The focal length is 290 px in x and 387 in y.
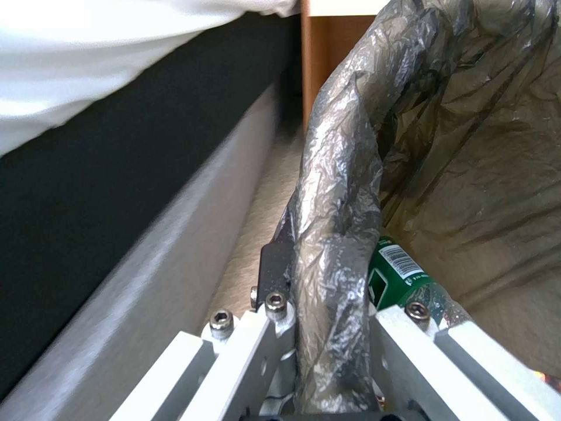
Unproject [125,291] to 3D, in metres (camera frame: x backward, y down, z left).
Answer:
(-0.425, 0.088, 0.228)

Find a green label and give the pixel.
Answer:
(396, 273)

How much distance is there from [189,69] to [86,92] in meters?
0.17

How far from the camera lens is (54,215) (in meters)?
0.30

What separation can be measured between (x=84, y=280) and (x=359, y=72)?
38.3 centimetres

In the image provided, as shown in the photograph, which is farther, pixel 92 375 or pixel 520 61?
pixel 92 375

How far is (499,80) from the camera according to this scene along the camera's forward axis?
0.602ft

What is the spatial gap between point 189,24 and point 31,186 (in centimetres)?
24.8

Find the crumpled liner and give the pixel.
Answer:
[339,234]

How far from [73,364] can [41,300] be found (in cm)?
8.7

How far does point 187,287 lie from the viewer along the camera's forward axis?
53.5 centimetres

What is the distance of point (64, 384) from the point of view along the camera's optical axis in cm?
35.1

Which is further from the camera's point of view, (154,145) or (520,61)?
(154,145)

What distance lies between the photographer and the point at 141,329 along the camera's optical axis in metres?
0.45

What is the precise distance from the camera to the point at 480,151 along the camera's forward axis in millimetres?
213

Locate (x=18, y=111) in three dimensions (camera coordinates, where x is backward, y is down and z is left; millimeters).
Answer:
(-243, -66, 223)

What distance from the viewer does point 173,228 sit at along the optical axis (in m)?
0.50

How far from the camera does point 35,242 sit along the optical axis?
0.29 meters

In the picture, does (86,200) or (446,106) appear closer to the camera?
(446,106)
